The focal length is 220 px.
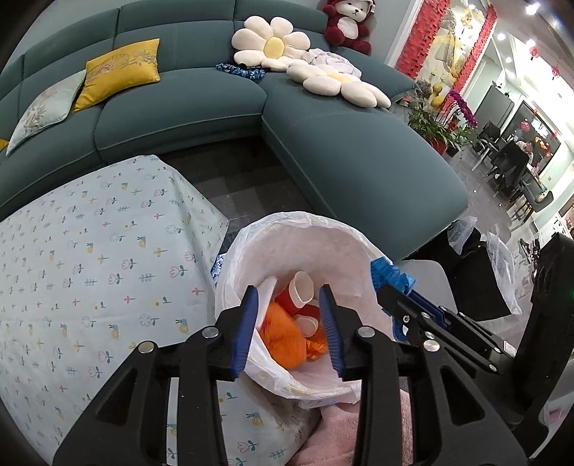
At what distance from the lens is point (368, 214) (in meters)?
0.52

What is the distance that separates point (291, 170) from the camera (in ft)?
2.50

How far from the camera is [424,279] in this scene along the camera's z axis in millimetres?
566

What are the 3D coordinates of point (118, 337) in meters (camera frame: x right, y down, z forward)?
(-0.207, 0.127, 0.188)

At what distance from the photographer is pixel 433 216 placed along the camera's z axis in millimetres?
582

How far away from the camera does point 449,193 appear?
0.66 meters

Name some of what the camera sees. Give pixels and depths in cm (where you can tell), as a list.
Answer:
- paper cup (303,287): 39.5 cm
- teal sofa (341,151): 58.8 cm
- worktop (90,251)
- white tissue (267,287): 38.9 cm
- lined bin (323,229): 33.4 cm
- orange crumpled wad (283,337): 36.6 cm

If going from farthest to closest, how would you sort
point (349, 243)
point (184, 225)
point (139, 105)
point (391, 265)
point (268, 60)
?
point (268, 60) > point (139, 105) > point (349, 243) > point (184, 225) > point (391, 265)

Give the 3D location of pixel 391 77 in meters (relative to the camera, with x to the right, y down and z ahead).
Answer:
(0.654, -0.987, 1.026)

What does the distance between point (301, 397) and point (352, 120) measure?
2.608ft

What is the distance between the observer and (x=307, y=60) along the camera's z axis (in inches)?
41.36

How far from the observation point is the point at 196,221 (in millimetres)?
451

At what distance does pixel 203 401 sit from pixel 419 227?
25.02 inches

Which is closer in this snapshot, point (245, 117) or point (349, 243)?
point (349, 243)

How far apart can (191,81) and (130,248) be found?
79.0cm

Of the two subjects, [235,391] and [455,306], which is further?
[455,306]

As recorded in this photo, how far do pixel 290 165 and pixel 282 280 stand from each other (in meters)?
0.46

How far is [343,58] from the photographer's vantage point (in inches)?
43.54
